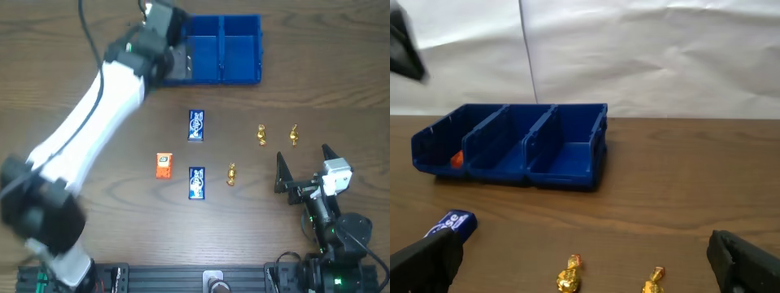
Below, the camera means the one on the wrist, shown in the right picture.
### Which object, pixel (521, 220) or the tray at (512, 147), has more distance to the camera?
tray at (512, 147)

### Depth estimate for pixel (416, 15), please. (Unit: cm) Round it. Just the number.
60

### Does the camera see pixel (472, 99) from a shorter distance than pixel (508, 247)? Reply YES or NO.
NO

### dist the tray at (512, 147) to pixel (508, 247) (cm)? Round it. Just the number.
24

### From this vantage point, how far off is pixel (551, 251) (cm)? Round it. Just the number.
30

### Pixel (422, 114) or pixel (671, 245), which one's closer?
pixel (671, 245)

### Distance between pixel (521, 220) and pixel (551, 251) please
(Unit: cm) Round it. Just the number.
7

